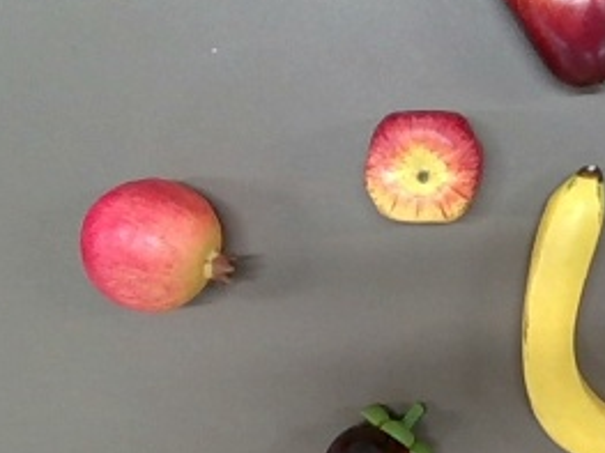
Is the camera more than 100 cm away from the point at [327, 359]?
nope

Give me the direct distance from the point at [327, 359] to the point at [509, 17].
24.3 cm

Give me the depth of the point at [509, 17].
51.2 cm

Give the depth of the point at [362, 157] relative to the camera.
54.7 cm

